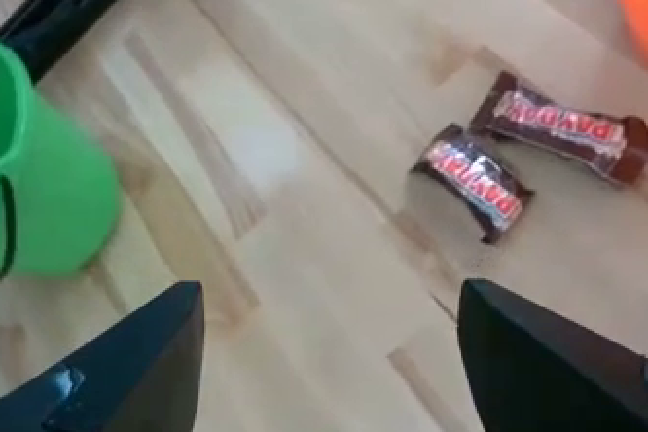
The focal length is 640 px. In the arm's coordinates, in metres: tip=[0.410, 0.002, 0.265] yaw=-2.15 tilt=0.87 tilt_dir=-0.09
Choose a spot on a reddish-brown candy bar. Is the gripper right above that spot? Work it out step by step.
Reddish-brown candy bar: at (604, 141)
Spot straight below the gripper: (560, 416)
Offset right in the image ≈ 0.044 m
Offset up in the image ≈ 0.137 m
Image right, in the arm's axes = (cos(yaw), sin(yaw)) = (cos(-2.15), sin(-2.15)) = (-0.547, -0.837)
Image up, in the arm's axes = (-sin(yaw), cos(yaw)) = (0.837, -0.547)
Move = offset right × image right + offset up × image up = 0.044 × (-0.547, -0.837) + 0.137 × (0.837, -0.547) = (0.091, -0.112) m
Target = tip + move = (0.410, 0.002) + (0.091, -0.112) = (0.501, -0.110) m
Length of the move = √(0.091² + (-0.112)²) = 0.144 m
Lined up (within 0.02 m)? 0.144 ≥ 0.02, so no
